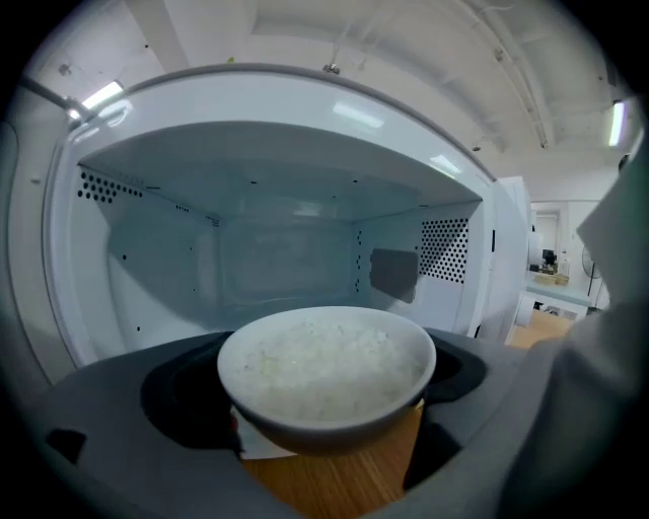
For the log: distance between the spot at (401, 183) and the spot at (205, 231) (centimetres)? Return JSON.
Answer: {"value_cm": 27.8}
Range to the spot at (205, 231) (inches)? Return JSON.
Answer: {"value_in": 8.4}
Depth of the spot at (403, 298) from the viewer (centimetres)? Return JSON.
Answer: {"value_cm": 20.4}
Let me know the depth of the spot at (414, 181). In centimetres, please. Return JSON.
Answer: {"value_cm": 9.2}
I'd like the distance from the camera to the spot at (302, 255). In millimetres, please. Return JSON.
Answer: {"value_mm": 312}
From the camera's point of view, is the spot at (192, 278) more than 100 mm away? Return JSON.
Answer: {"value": true}
